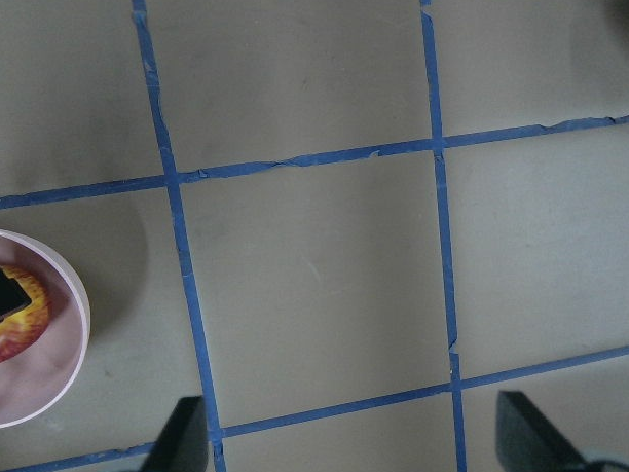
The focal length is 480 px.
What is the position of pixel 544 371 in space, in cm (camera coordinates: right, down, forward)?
(23.5, 13.9, 48.5)

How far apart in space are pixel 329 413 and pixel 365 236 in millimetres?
175

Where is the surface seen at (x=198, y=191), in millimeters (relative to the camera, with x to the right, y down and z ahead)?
(-98, -38, 404)

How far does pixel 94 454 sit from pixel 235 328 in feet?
0.56

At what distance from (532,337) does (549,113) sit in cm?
21.9

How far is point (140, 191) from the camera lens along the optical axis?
0.40m

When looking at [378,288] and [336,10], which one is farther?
[378,288]

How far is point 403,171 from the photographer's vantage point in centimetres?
42.7

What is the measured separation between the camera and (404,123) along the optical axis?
0.42 meters

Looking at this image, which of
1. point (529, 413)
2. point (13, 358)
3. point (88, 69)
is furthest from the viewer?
point (13, 358)

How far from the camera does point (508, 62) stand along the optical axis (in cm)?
42.4

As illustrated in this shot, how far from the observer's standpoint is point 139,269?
408mm

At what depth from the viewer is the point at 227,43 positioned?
1.269ft

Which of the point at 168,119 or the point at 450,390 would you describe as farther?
the point at 450,390

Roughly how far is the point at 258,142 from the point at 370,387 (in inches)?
9.96

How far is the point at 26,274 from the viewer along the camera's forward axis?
1.235 feet

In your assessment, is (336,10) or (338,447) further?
(338,447)

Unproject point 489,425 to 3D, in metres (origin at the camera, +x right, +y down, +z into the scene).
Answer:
(0.179, 0.193, 0.486)

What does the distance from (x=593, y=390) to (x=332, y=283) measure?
0.31m

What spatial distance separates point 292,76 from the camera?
0.40 metres

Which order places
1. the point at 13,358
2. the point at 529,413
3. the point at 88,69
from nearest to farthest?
the point at 529,413, the point at 88,69, the point at 13,358

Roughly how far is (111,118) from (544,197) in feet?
1.29

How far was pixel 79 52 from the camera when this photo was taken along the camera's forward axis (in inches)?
14.65
